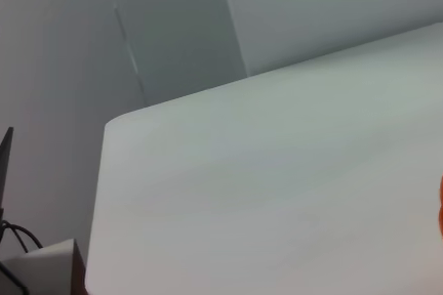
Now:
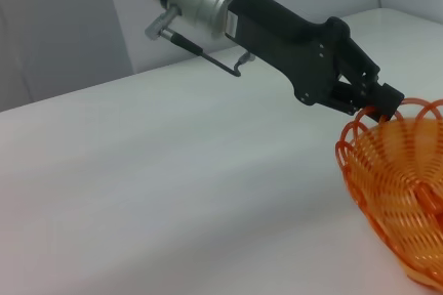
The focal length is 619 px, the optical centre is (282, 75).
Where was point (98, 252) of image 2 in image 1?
[230, 256]
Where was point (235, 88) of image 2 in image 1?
[353, 90]
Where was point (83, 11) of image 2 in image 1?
[195, 16]
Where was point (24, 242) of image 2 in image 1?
[155, 243]
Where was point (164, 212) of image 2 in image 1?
[293, 217]
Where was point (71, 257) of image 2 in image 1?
[202, 260]
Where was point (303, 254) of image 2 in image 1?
out of view
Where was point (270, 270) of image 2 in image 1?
[415, 285]
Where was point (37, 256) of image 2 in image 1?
[169, 258]
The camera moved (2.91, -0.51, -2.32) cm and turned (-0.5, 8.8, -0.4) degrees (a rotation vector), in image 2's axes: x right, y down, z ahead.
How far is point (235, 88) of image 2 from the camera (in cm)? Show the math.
Same point in image 1: (353, 90)
Lens distortion: small
Without the rotation = (353, 90) rotated by (0.5, -8.8, 0.4) degrees = (258, 85)
Parallax in x = 258 - 235 = 23 px
Pixels from centre = 258 - 282 = -24 px
Depth = (focal length · move right - pixels from centre · move ahead) / parallax = (619 · 2.91 - (-24) · (-2.32)) / 23 = (1801.29 - 55.68) / 23 = 1745.61 / 23 = 75.9 cm
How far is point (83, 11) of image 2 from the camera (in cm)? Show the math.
Same point in image 1: (195, 16)
Lens distortion: small
Without the rotation = (195, 16) rotated by (0.5, -8.8, 0.4) degrees = (95, 7)
Parallax in x = 95 - 83 = 12 px
Pixels from centre = 95 - 282 = -187 px
Depth = (focal length · move right - pixels from centre · move ahead) / parallax = (619 · 2.91 - (-187) · (-2.32)) / 12 = (1801.29 - 433.84) / 12 = 1367.45 / 12 = 114.0 cm
